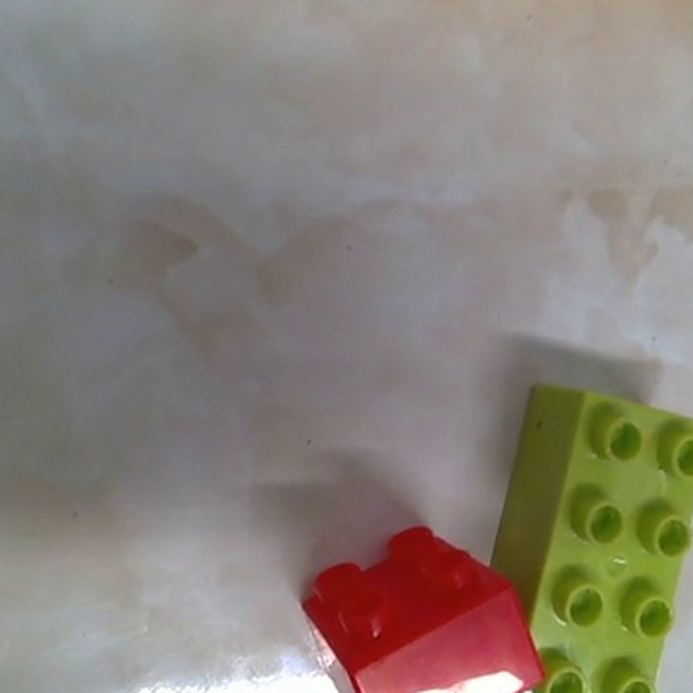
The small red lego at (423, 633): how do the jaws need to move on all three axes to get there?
right 1.5 cm / down 2.1 cm / forward 2.0 cm
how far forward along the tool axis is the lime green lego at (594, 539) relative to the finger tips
about 4.2 cm
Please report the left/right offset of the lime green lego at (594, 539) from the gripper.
right 4.9 cm
